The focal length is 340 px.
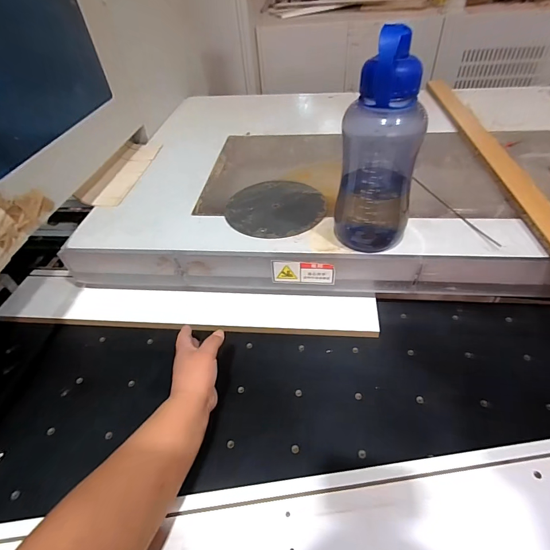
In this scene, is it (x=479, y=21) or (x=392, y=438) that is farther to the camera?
(x=479, y=21)

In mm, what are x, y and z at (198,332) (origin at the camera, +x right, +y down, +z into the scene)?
(-119, 92, 534)

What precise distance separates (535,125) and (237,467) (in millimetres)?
898

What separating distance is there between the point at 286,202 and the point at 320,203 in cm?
6.1

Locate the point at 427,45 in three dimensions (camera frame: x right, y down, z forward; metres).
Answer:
(0.817, -1.220, 1.834)

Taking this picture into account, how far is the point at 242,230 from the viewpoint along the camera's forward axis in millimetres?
574

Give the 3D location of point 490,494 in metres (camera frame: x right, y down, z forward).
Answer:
(0.237, 0.240, 0.354)

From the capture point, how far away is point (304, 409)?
459 millimetres

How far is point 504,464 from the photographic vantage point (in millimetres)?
375

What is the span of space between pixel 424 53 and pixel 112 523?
2308mm

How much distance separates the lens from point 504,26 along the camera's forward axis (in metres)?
1.79

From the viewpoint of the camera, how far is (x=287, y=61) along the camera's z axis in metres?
2.00

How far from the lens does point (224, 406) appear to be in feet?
1.53

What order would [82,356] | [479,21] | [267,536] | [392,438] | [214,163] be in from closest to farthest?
[267,536], [392,438], [82,356], [214,163], [479,21]

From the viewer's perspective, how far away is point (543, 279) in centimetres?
49.8

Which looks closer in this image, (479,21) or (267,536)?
(267,536)

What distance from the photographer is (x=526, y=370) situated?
46.5 cm

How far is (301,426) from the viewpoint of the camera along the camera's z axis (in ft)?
1.45

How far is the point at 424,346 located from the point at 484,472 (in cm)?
18.1

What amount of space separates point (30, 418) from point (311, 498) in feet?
1.35

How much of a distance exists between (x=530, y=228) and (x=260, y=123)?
0.64 meters

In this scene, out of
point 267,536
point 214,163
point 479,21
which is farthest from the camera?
point 479,21

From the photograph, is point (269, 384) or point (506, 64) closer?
point (269, 384)
